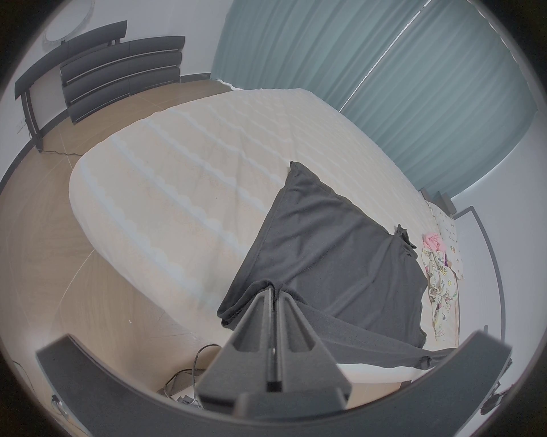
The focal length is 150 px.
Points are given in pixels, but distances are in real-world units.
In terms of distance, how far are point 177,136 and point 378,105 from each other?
1.665 metres

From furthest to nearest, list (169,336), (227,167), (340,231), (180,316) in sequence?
(169,336) → (340,231) → (227,167) → (180,316)

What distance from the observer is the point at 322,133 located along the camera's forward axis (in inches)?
20.64

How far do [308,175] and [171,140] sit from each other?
0.283 meters

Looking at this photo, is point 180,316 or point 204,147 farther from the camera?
point 204,147

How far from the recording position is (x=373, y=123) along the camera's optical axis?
1122 mm

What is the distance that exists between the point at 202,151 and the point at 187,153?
28mm

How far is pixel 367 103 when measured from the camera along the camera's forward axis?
3.356 ft

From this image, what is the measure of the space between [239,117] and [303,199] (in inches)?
11.66

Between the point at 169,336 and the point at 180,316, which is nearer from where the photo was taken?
the point at 180,316

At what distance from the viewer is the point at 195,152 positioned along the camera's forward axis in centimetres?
24.0

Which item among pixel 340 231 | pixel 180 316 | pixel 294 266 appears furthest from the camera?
pixel 340 231

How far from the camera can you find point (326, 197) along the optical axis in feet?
1.009

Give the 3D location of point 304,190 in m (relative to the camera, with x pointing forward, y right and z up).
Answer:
(0.288, 0.065, 0.057)

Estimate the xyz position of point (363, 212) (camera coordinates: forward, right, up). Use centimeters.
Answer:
(35.6, 24.2, 1.6)

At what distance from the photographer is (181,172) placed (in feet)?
0.689

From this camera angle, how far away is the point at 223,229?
0.652 ft

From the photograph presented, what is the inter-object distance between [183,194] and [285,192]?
171 mm

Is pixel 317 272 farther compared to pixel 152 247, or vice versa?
pixel 317 272

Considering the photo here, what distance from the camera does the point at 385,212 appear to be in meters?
0.440

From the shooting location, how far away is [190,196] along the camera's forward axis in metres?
0.199

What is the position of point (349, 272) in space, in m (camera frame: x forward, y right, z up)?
(0.247, 0.142, -0.099)

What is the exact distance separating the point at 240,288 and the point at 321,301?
0.123 metres
